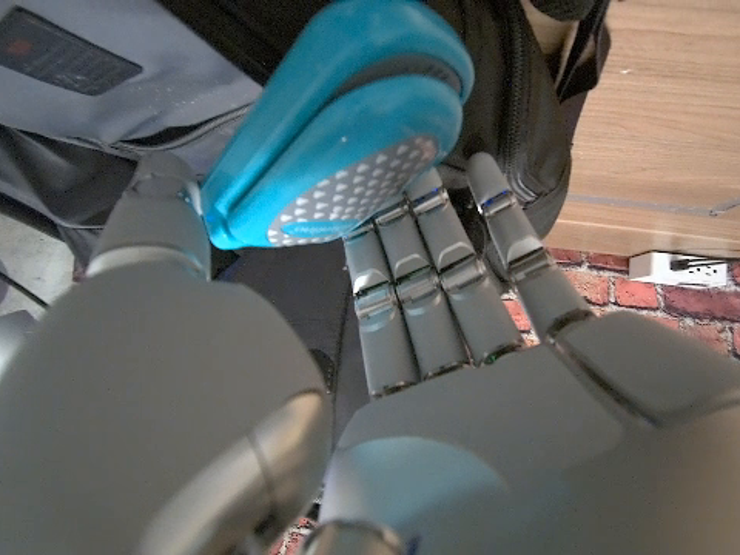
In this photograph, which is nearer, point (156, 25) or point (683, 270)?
point (156, 25)

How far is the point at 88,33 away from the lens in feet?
0.541

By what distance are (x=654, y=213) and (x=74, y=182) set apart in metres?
0.647

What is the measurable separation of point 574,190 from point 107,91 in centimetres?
45.8

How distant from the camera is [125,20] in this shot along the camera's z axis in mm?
159

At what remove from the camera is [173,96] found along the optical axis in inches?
8.50

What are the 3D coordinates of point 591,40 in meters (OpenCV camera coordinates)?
(0.118, -0.115, 0.174)

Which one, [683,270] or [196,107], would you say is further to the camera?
[683,270]

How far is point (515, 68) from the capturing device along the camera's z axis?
159 millimetres

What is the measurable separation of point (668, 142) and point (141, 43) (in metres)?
0.400

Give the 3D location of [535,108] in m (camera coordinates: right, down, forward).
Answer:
(0.087, -0.081, 0.173)

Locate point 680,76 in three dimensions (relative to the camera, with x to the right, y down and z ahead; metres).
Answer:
(0.218, -0.129, 0.223)

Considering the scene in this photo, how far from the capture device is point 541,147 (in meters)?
0.188

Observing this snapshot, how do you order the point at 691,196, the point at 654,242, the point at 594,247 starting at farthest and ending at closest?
the point at 594,247
the point at 654,242
the point at 691,196

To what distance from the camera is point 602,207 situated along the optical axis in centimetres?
45.5

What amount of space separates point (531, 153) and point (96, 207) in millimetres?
333

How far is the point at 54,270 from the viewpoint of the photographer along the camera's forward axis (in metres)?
0.846

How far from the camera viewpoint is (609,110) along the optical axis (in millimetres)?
269

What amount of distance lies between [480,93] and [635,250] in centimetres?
65.5

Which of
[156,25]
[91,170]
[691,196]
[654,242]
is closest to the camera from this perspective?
[156,25]

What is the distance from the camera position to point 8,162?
0.883 ft

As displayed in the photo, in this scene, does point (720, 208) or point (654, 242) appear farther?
point (654, 242)

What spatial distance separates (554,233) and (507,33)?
0.512 m
